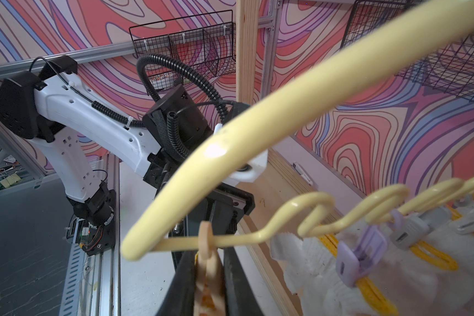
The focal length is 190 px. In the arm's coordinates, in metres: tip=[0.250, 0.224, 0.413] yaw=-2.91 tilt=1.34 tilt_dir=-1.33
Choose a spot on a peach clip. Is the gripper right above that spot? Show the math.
Peach clip: pixel (207, 271)
Going straight down, the gripper lands at: (212, 255)
Gap right in the image ~ -0.001 m
Gap up in the image ~ -0.013 m
Image right, in the arm's axes = (cos(yaw), sin(yaw)) = (cos(-2.91), sin(-2.91)) = (-0.973, -0.230)
Image up, in the arm's axes = (-sin(yaw), cos(yaw)) = (0.230, -0.973)
Move = gap right * image right + gap up * image up = -0.001 * (-0.973, -0.230) + (-0.013) * (0.230, -0.973) = (-0.002, 0.013) m
Target = tip + move = (0.250, 0.224) + (-0.002, 0.013) = (0.248, 0.237) m
Length of the move = sqrt((-0.002)**2 + 0.013**2) = 0.013 m
Lined up (within 0.02 m)? 0.013 < 0.02, so yes
